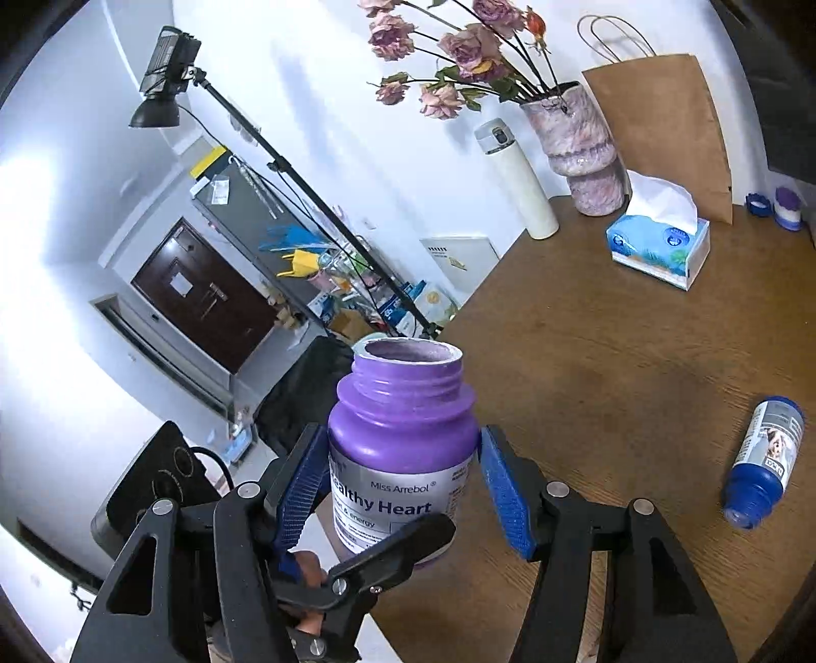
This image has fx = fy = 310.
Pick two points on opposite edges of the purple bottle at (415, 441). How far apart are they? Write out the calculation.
Physical span ≈ 5.7 cm
Opposite edges: (330, 448), (477, 437)
Apparent span = √((477 − 330)² + (448 − 437)²) = 147 px
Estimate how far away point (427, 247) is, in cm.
132.0
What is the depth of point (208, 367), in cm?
358.0
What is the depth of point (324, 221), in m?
1.964
